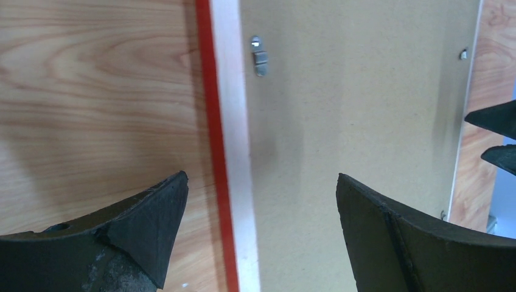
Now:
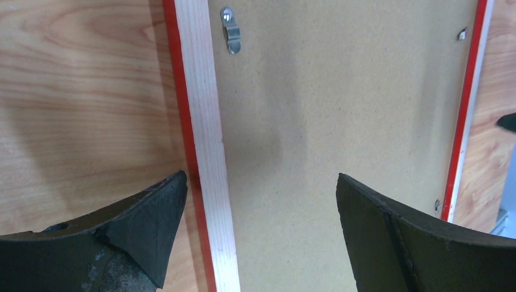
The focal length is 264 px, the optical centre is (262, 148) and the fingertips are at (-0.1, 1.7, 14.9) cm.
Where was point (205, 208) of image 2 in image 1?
[232, 218]
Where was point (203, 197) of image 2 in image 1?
[230, 208]
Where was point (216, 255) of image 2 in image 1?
[240, 262]
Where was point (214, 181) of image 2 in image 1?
[241, 193]
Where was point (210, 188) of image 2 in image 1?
[237, 199]
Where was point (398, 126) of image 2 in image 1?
[405, 140]
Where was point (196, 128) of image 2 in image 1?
[228, 144]
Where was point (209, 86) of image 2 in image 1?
[239, 106]
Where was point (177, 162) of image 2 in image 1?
[204, 176]
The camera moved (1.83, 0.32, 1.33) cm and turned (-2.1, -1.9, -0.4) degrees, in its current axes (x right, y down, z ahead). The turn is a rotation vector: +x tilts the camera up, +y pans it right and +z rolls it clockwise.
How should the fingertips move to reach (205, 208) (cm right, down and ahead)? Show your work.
In image 1: (232, 218)
Lens distortion: small
Corrected for the turn = (232, 218) rotated by (2.1, 1.9, 0.4) degrees = (241, 207)
Shift in x = 241 - 205 = 36 px
Pixels from centre = 241 - 262 = -21 px
Depth = (focal length × move right - pixels from centre × move ahead) / shift = (264 × 1.83 - (-21) × 1.33) / 36 = (483.12 - (-27.93)) / 36 = 511.05 / 36 = 14.2 cm
Right of the camera = (x - centre x) × depth / focal length = (205 - 262) × 14.2 / 264 = -3.1 cm
Down from the camera = (y - centre y) × depth / focal length = (208 - 148) × 14.2 / 264 = 3.2 cm
From the fingertips = (right, down, depth) - fingertips = (-3.1, 3.2, 14.2) - (-0.1, 1.7, 14.9) = (-3.0, 1.5, -0.7) cm
If I closed now, would that point be between the fingertips? maybe
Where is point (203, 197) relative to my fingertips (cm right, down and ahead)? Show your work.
In image 1: (230, 208)
Lens distortion: small
Corrected for the turn = (230, 208) rotated by (2.1, 1.9, 0.4) degrees = (239, 198)
Shift in x = 239 - 203 = 36 px
Pixels from centre = 239 - 262 = -23 px
Depth = (focal length × move right - pixels from centre × move ahead) / shift = (264 × 1.83 - (-23) × 1.33) / 36 = (483.12 - (-30.59)) / 36 = 513.71 / 36 = 14.3 cm
Right of the camera = (x - centre x) × depth / focal length = (203 - 262) × 14.3 / 264 = -3.2 cm
Down from the camera = (y - centre y) × depth / focal length = (197 - 148) × 14.3 / 264 = 2.7 cm
From the fingertips = (right, down, depth) - fingertips = (-3.2, 2.7, 14.3) - (-0.1, 1.7, 14.9) = (-3.1, 1.0, -0.6) cm
If I closed now, would that point be between the fingertips? maybe
